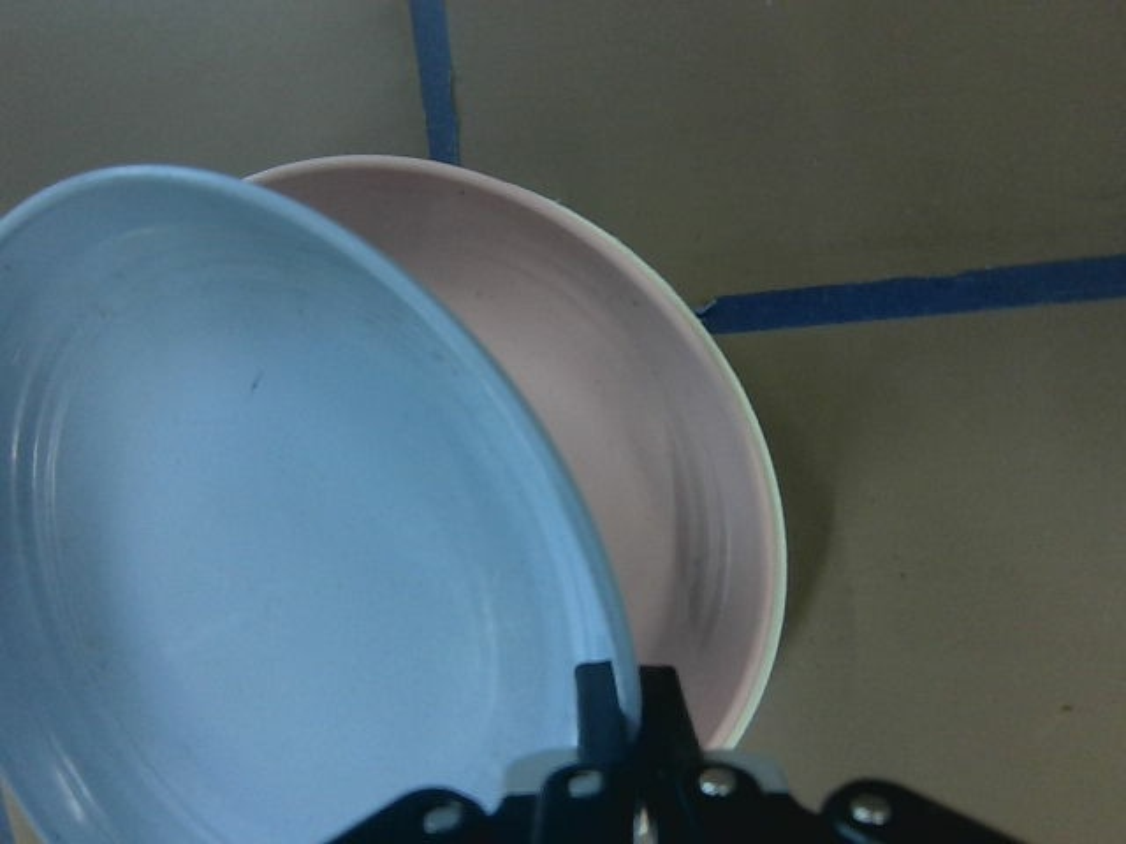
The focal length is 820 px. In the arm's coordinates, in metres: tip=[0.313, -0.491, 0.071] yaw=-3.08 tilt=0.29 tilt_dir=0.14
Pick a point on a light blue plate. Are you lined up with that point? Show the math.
Light blue plate: pixel (307, 584)
Spot straight below the gripper: (679, 602)
Gap right in the image ≈ -0.078 m
Gap up in the image ≈ 0.017 m
Image right, in the arm's axes = (cos(yaw), sin(yaw)) = (cos(-3.08), sin(-3.08)) = (-0.998, -0.062)
Image up, in the arm's axes = (-sin(yaw), cos(yaw)) = (0.062, -0.998)
Move = gap right · image right + gap up · image up = -0.078 · (-0.998, -0.062) + 0.017 · (0.062, -0.998) = (0.079, -0.012) m
Target = tip + move = (0.313, -0.491) + (0.079, -0.012) = (0.392, -0.503) m
Length of the move = √(0.079² + (-0.012)²) = 0.080 m
Lined up (within 0.02 m)? 0.080 ≥ 0.02, so no
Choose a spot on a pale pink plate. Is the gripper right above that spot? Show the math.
Pale pink plate: pixel (630, 387)
Spot straight below the gripper: (679, 602)
Gap right in the image ≈ -0.012 m
Gap up in the image ≈ 0.059 m
Image right, in the arm's axes = (cos(yaw), sin(yaw)) = (cos(-3.08), sin(-3.08)) = (-0.998, -0.062)
Image up, in the arm's axes = (-sin(yaw), cos(yaw)) = (0.062, -0.998)
Move = gap right · image right + gap up · image up = -0.012 · (-0.998, -0.062) + 0.059 · (0.062, -0.998) = (0.016, -0.058) m
Target = tip + move = (0.313, -0.491) + (0.016, -0.058) = (0.329, -0.549) m
Length of the move = √(0.016² + (-0.058)²) = 0.060 m
Lined up (within 0.02 m)? 0.060 ≥ 0.02, so no
